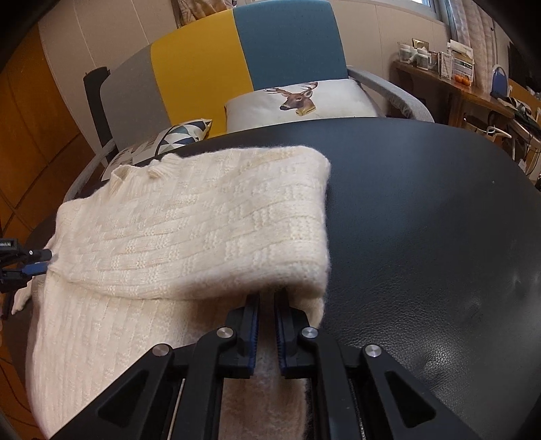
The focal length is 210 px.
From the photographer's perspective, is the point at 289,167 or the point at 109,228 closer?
the point at 289,167

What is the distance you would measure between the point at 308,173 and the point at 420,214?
0.110 meters

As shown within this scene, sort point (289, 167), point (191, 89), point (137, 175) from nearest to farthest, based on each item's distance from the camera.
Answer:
point (289, 167) < point (137, 175) < point (191, 89)

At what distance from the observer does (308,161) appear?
161 mm

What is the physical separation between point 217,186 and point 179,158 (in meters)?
0.115

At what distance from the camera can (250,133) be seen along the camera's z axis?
29.9 centimetres

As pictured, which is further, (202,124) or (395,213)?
(202,124)

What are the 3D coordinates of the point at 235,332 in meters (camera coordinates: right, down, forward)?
(-0.012, 0.039, 0.078)

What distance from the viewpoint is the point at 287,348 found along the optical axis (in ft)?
0.238

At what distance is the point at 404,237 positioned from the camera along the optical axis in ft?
0.464

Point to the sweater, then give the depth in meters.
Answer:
(189, 237), 0.160 meters

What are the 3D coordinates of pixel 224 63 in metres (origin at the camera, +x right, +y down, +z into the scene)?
(-0.154, -0.644, 0.566)

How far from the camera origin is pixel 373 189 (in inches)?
7.05

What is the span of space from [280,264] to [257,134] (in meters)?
0.254

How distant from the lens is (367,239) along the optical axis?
14.9cm

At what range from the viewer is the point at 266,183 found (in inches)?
5.95

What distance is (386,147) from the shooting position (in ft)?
0.705

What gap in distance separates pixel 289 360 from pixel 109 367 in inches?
5.91
